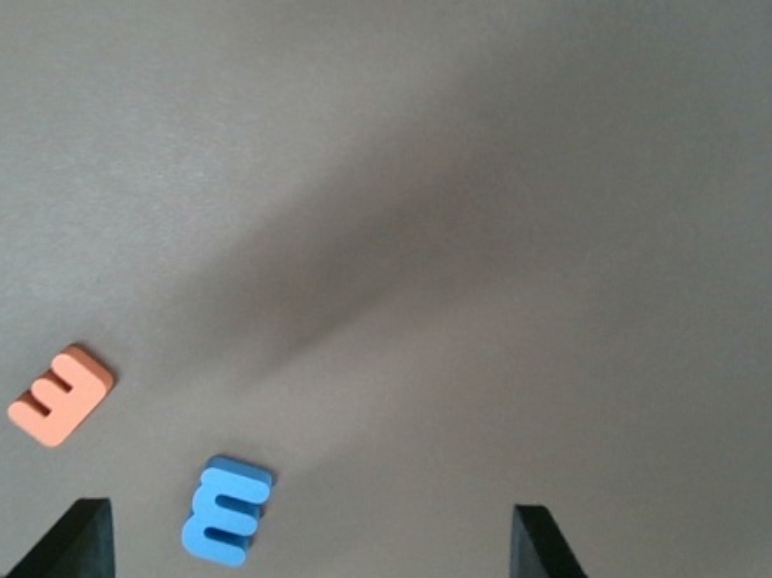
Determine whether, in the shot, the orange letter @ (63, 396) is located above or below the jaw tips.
Above
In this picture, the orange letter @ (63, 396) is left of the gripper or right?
Left
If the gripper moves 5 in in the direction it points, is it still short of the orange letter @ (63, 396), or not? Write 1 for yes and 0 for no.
0
